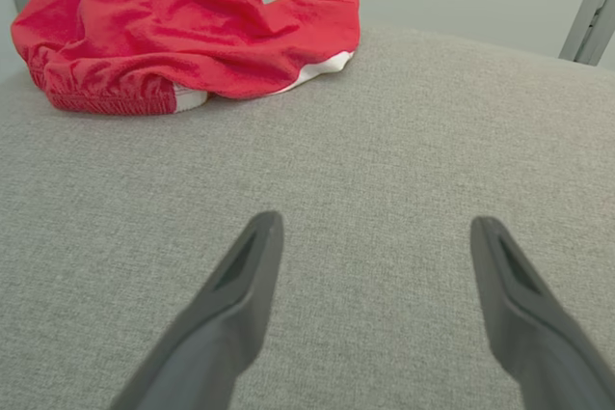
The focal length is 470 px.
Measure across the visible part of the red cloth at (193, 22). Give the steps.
Actual size ≈ 27.0 cm
Opposite edges: (13, 22), (358, 22)
Size in pixels = 358 - 13 = 345 px
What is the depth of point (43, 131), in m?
0.286
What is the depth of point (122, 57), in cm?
28.0
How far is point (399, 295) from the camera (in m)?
0.233
